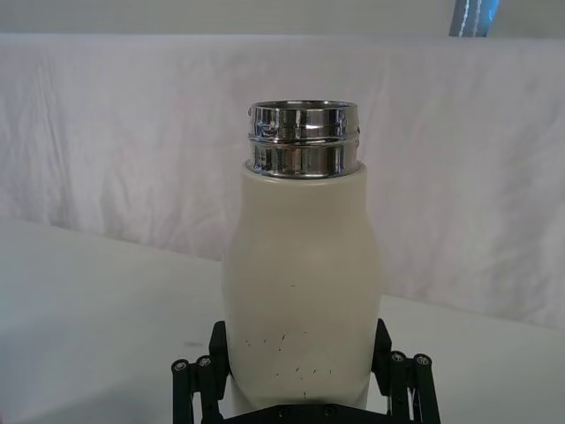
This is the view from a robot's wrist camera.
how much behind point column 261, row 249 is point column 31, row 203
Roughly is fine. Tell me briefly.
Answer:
Around 57 centimeters deeper.
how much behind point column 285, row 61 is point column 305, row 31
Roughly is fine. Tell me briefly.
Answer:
Around 20 centimeters deeper.
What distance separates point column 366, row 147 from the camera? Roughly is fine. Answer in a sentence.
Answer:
It's about 45 centimeters away.
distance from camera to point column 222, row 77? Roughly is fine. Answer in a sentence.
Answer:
That's 49 centimeters.
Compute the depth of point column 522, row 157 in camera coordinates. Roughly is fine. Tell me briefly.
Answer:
Roughly 40 centimeters.
